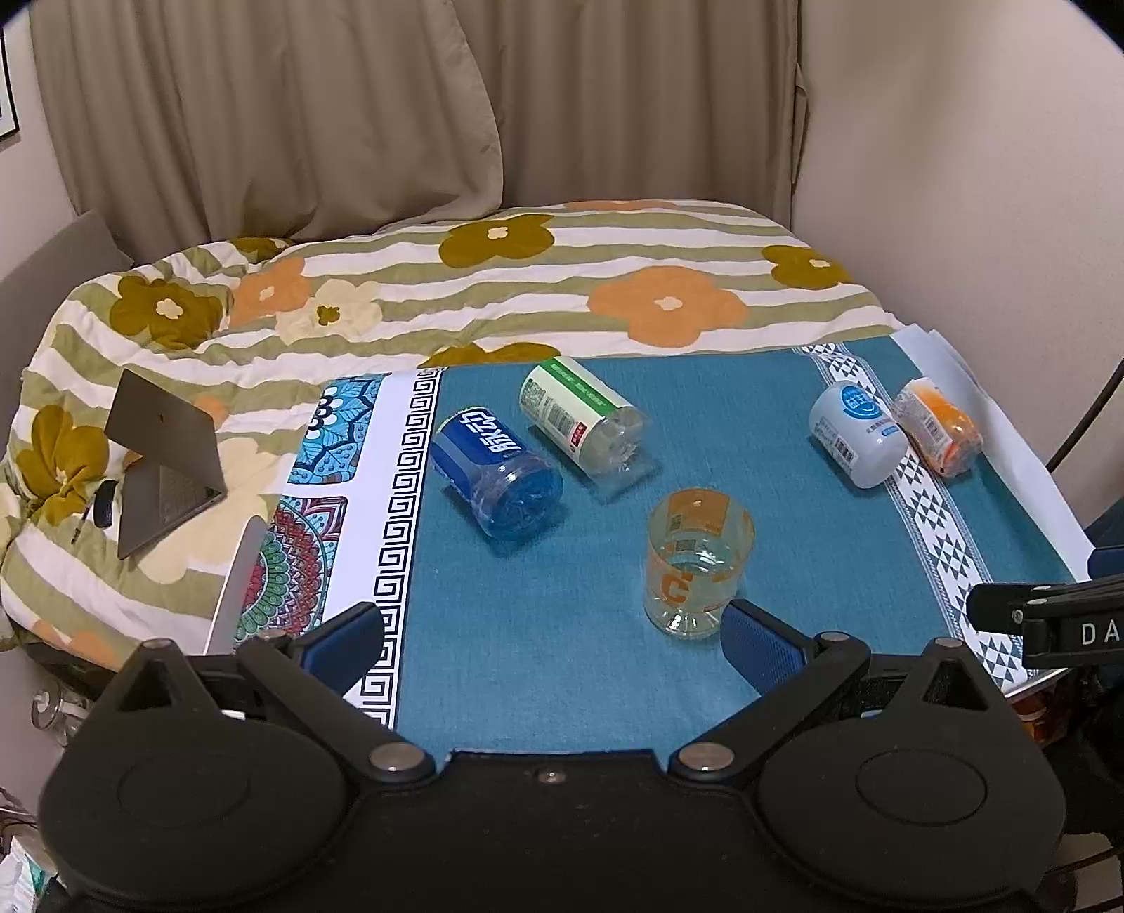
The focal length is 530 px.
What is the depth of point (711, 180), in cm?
136.8
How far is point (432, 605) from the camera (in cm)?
34.5
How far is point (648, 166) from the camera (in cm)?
133.1
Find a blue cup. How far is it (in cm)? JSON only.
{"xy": [494, 473], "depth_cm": 34.1}
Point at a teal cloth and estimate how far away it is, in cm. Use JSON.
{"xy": [563, 668], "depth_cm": 31.3}
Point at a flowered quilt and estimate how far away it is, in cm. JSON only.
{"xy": [492, 281], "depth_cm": 100.2}
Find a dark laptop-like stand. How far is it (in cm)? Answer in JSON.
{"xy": [164, 456], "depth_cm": 60.0}
